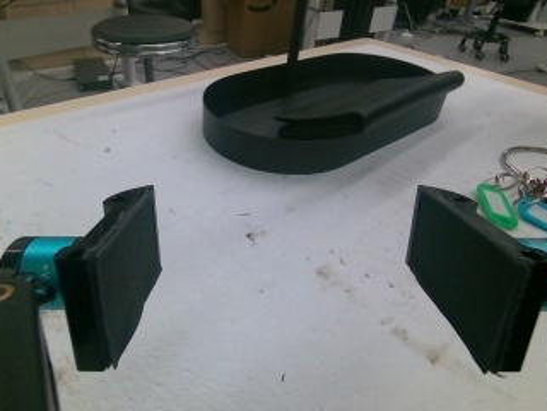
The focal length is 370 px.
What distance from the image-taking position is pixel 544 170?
34.1 centimetres

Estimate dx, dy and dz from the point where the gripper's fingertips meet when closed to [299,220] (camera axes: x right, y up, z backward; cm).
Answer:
(1.5, -0.2, -14.1)

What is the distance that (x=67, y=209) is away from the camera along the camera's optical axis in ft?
0.790

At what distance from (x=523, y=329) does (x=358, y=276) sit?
0.486ft

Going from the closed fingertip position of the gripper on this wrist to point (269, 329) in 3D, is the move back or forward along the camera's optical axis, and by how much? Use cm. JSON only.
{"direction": "forward", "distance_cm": 7.1}

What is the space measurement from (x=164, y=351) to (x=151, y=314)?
0.075ft

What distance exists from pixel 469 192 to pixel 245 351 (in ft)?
0.737

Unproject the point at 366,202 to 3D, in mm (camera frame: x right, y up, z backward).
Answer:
(68, 2, -278)

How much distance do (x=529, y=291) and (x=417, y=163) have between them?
0.278 metres

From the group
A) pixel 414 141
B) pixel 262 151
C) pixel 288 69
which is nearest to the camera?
pixel 262 151

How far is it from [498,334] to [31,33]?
6.368 feet

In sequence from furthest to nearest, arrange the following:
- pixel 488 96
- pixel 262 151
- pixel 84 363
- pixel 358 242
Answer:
pixel 488 96 > pixel 262 151 > pixel 358 242 > pixel 84 363

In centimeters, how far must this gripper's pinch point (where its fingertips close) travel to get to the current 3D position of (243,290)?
10.0

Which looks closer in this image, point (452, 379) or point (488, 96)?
point (452, 379)

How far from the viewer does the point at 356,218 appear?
0.862ft

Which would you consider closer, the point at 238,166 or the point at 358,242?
the point at 358,242

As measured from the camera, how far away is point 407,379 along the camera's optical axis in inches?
6.79

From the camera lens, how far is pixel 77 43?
1.670m

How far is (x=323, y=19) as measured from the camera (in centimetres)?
210.8

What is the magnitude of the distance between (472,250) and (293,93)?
0.373 meters

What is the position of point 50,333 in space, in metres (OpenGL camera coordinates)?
(-0.107, -0.061, -0.171)

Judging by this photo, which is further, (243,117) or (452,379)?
(243,117)

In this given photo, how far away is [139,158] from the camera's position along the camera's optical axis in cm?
29.9

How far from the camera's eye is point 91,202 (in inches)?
9.82

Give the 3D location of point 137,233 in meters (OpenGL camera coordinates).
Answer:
(-0.032, -0.007, -0.086)

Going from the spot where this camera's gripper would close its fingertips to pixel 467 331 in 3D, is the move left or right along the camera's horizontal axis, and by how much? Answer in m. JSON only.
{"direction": "right", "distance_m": 0.040}

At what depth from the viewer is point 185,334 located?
17.8 cm
